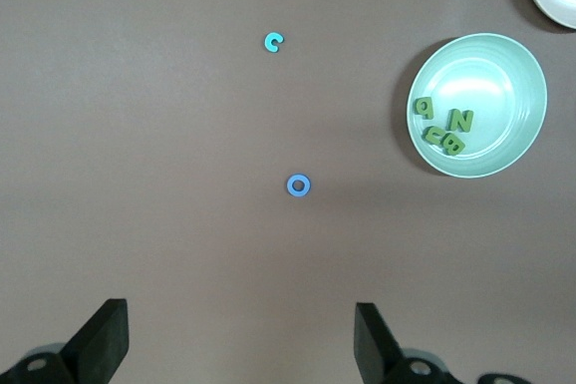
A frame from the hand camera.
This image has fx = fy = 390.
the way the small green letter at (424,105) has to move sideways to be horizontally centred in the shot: left.
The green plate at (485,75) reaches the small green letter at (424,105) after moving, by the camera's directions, 8.8 cm left, 4.2 cm down and 0.1 cm forward.
